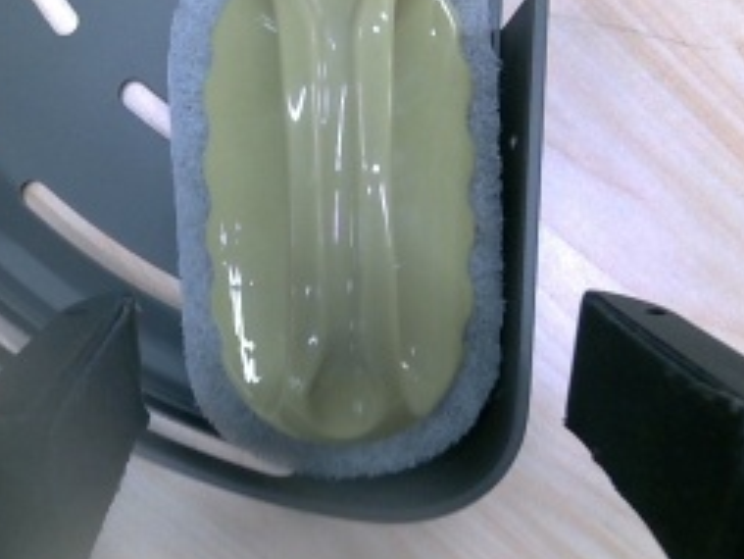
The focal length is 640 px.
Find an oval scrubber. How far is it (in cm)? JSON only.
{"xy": [336, 66], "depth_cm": 13.4}
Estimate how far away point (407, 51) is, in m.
0.14
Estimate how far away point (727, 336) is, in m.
0.18
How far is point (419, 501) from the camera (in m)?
0.15
